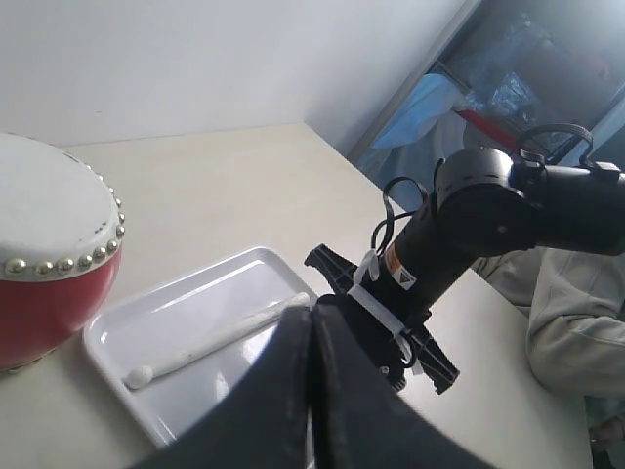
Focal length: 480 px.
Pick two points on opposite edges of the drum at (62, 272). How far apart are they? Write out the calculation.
Real size ≈ 12.3 cm
Edge pixels: (62, 150), (62, 341)
Size in pixels = 341 − 150 = 191 px
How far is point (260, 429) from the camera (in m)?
0.07
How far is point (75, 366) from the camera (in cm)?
33.3
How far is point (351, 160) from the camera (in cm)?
149.1
